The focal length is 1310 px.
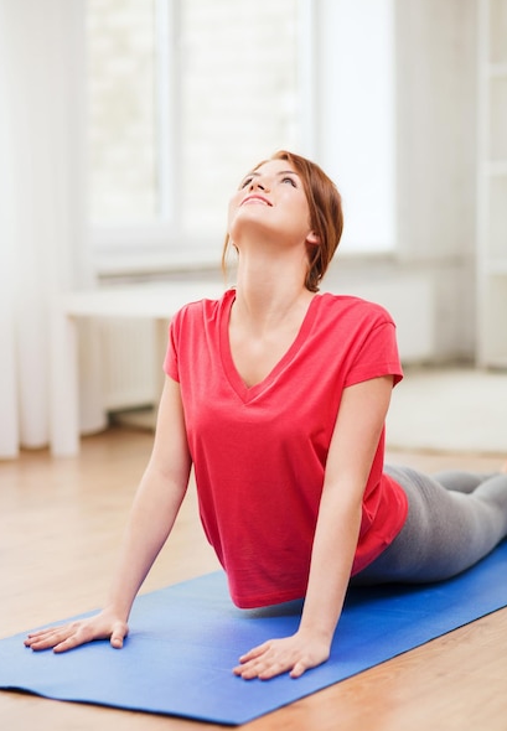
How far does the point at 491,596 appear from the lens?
2.42 metres

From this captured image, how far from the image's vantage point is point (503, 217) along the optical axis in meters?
6.32

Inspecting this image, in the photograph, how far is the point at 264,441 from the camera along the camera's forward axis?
2.08 metres

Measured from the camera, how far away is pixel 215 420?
6.92 ft

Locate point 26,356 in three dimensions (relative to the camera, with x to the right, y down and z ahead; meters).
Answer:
(-0.74, -0.03, 4.25)

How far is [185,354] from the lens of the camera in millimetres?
2233

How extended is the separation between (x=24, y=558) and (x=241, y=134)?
3.34m

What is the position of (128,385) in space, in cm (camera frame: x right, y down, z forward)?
(-47, 8, 490)

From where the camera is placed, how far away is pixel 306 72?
6.21 metres

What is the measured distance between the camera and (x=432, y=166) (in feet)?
21.3

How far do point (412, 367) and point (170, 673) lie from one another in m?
4.50

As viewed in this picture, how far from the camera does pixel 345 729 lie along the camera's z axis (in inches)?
68.8

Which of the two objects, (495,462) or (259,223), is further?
(495,462)

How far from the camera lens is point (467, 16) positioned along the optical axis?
21.6 feet

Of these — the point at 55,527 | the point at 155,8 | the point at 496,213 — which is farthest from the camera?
the point at 496,213

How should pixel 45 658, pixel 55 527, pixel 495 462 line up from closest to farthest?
pixel 45 658 → pixel 55 527 → pixel 495 462

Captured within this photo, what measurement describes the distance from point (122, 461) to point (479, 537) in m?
1.70

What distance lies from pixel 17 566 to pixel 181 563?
346 millimetres

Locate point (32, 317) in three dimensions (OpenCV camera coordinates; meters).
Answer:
(-0.72, -0.16, 4.26)

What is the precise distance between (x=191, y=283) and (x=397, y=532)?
3.06 meters

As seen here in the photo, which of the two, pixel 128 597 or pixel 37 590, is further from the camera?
pixel 37 590

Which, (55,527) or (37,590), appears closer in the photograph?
(37,590)

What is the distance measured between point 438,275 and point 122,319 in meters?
2.32
